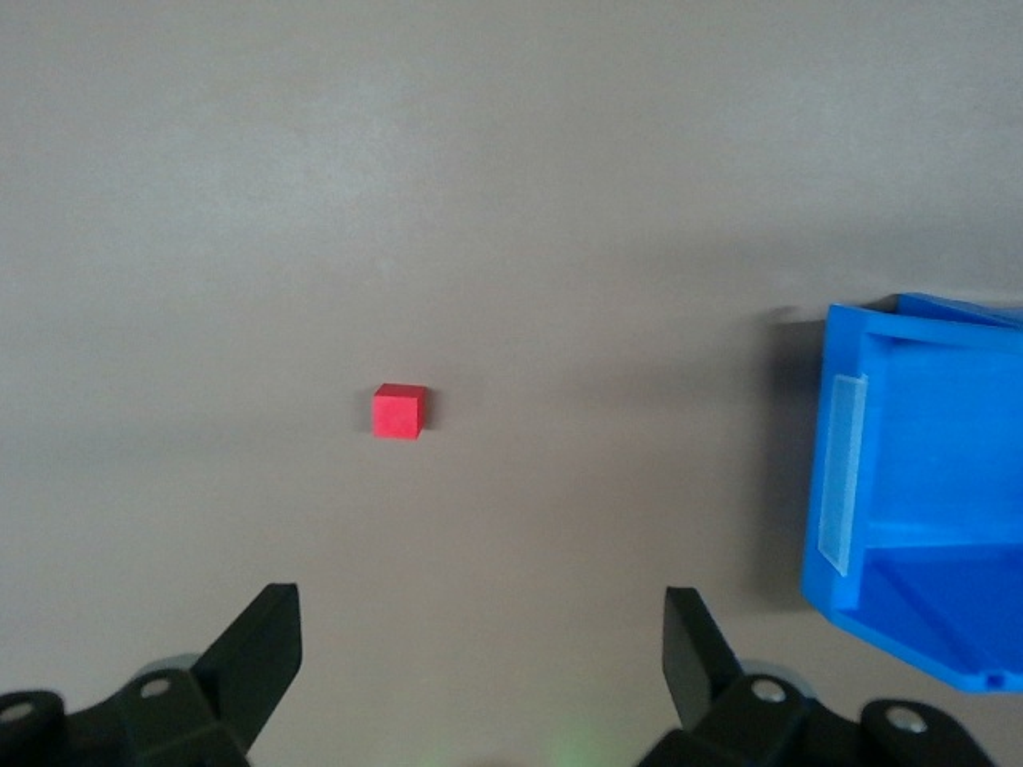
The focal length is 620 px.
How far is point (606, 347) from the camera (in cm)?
47.7
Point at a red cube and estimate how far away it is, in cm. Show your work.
Pixel: (397, 411)
Edge pixels: (371, 410), (423, 413)
Apparent size = sqrt((423 - 371)^2 + (413 - 410)^2) = 52 px
Physical size ≈ 4.1 cm
Distance from the camera = focal length * physical size / apparent size = 620 * 4.1 / 52 = 48.9 cm
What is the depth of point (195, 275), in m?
0.471
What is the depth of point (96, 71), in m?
0.434
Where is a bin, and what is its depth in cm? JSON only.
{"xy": [894, 480], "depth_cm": 51.4}
